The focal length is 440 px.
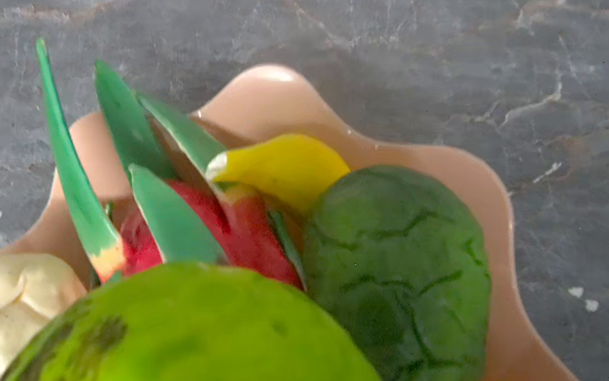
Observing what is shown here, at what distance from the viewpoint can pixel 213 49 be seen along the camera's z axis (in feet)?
0.955

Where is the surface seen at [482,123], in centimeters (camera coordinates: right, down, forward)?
(9.7, -3.7, 27.5)

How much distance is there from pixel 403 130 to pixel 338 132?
0.075 meters

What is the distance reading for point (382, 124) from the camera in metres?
0.274

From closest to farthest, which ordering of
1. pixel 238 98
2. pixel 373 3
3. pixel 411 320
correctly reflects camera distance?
1. pixel 411 320
2. pixel 238 98
3. pixel 373 3

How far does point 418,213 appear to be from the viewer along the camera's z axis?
0.468 ft

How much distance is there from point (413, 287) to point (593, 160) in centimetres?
18.4

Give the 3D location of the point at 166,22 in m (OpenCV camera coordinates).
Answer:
(-0.100, -0.114, 0.299)

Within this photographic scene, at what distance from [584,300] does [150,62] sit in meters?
0.270

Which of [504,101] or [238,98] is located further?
[504,101]

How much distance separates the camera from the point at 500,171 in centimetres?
26.6

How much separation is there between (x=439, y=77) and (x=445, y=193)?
0.152m

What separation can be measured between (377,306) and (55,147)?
0.131 meters

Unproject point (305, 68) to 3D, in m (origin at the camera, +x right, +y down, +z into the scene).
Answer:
(-0.001, -0.074, 0.286)

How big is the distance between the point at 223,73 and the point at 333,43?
0.245ft

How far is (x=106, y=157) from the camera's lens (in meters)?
0.195

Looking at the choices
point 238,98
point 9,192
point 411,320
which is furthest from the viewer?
point 9,192

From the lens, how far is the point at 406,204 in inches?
5.68

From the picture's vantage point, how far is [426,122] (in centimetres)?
27.4

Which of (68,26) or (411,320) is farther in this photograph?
(68,26)

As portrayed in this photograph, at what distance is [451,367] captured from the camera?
0.133 meters

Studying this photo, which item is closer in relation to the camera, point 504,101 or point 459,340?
point 459,340

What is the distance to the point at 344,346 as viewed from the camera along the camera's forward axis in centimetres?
8.1
